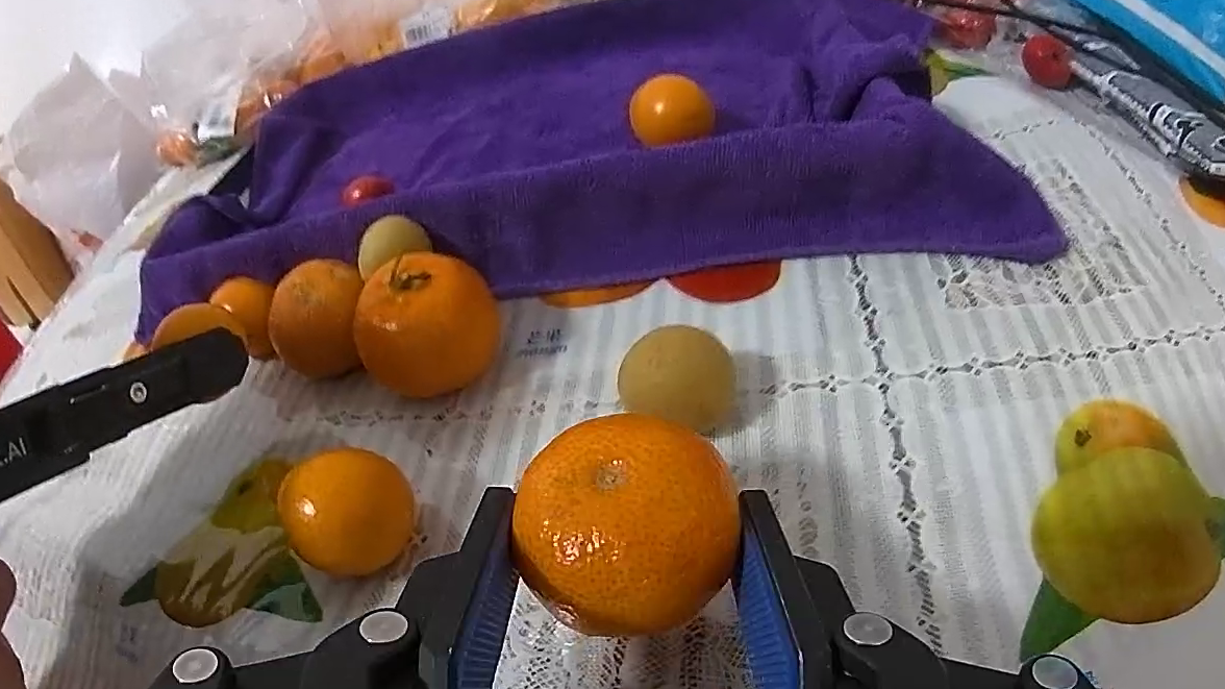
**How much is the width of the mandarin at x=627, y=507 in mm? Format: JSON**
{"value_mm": 37}

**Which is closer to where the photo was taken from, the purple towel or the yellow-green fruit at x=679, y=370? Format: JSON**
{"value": "yellow-green fruit"}

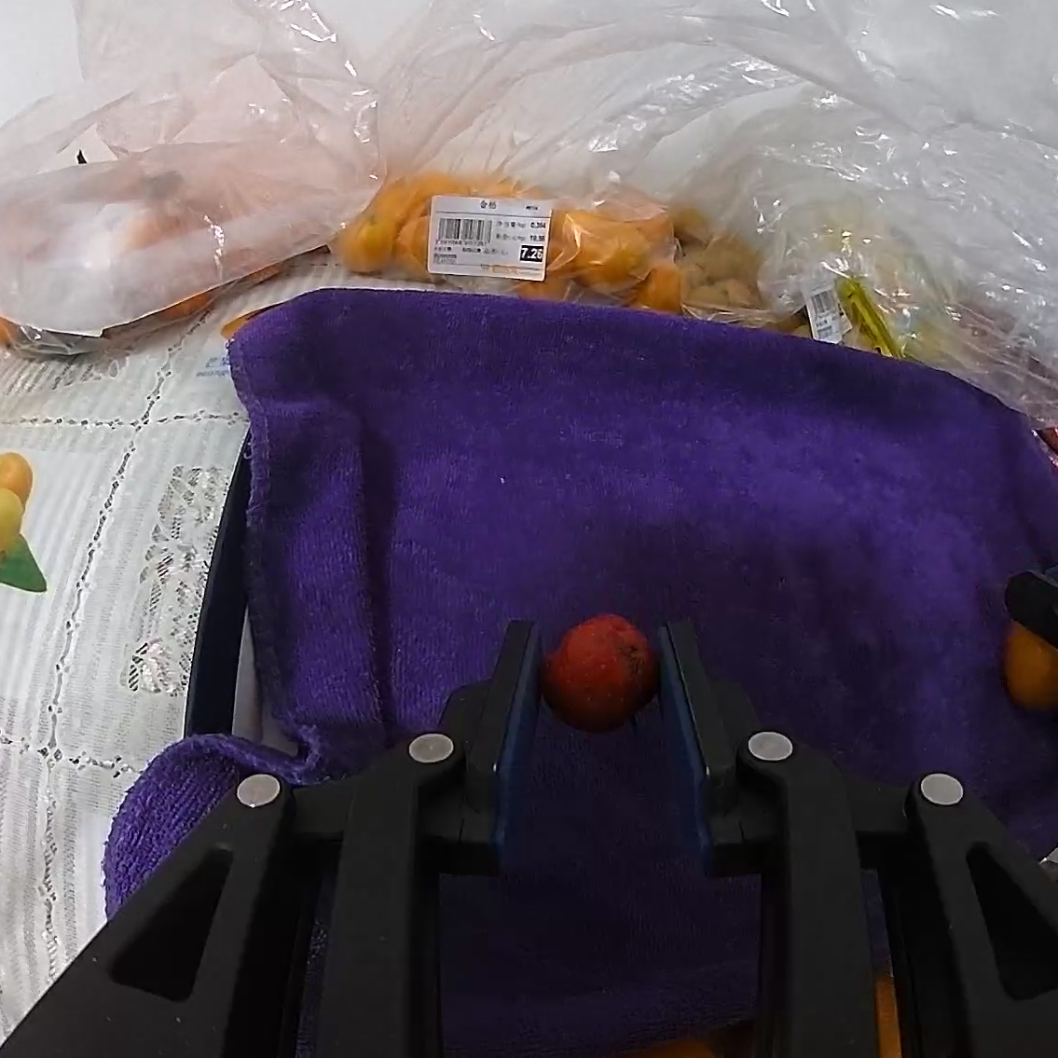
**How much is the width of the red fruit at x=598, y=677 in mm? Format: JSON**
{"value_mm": 24}

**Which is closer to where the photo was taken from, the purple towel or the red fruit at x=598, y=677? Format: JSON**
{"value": "red fruit"}

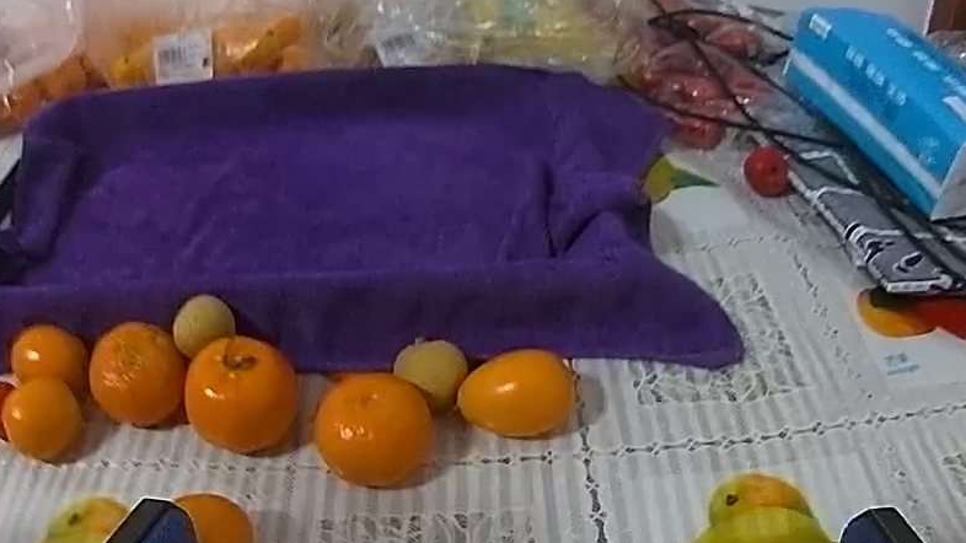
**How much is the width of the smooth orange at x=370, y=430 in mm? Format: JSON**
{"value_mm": 40}

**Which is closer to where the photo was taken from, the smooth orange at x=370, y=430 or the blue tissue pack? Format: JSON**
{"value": "smooth orange"}

